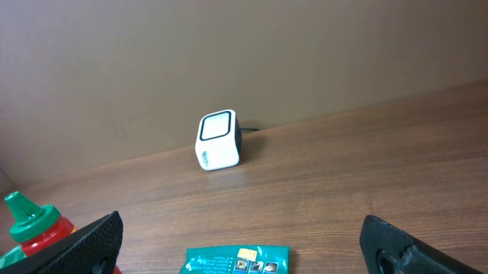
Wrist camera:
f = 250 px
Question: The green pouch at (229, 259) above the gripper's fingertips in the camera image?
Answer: No

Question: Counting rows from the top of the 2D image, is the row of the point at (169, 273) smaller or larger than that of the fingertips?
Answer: Larger

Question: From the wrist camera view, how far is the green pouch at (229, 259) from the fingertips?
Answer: About 219 millimetres

